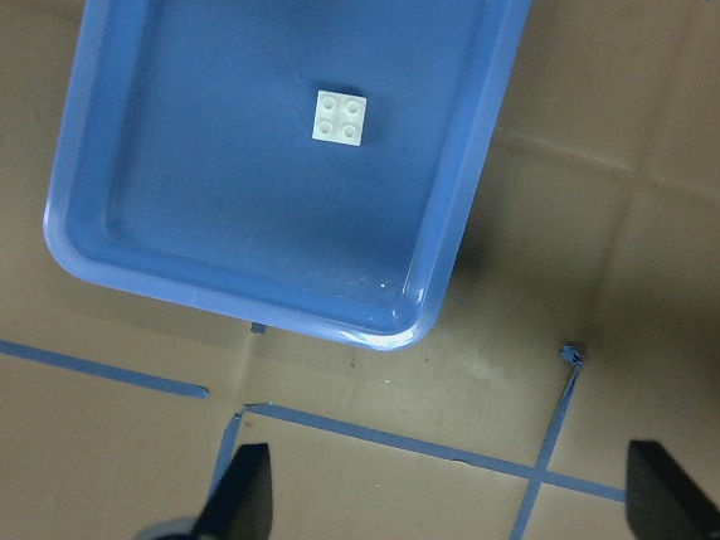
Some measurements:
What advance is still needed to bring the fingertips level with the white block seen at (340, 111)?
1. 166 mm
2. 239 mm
2
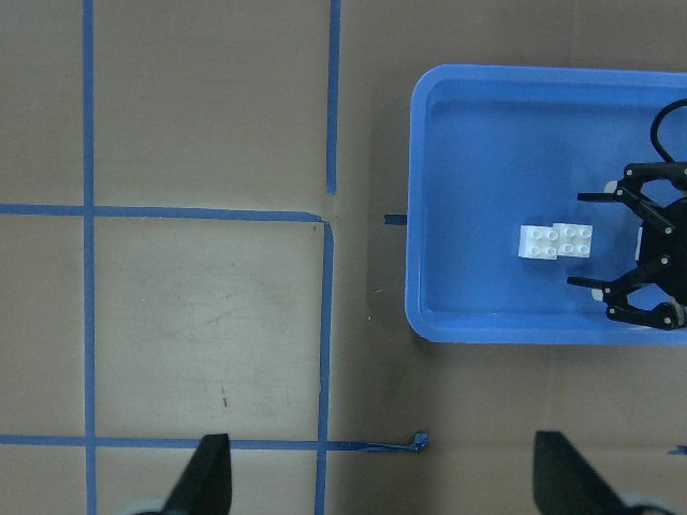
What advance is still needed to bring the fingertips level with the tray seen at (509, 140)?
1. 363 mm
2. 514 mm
1
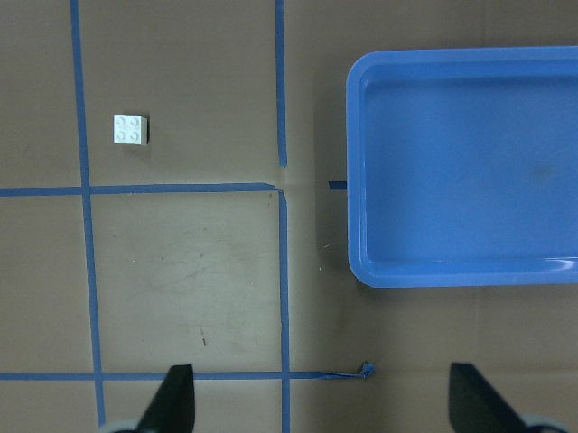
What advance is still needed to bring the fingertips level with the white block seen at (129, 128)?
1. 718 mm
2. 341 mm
2
